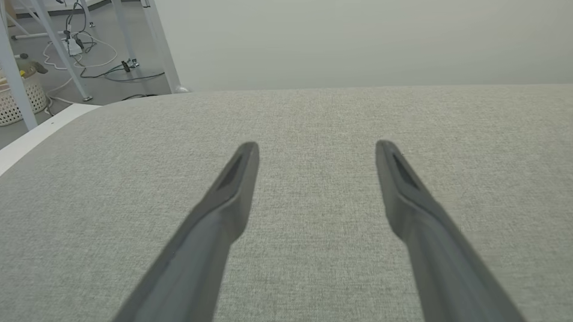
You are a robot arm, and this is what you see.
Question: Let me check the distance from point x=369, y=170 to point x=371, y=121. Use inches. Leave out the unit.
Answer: 3.1

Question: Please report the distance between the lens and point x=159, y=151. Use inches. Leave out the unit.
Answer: 11.8

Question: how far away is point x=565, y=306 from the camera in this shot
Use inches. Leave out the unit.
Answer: 6.1

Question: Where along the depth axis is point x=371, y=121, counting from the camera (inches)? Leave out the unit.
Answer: 11.9

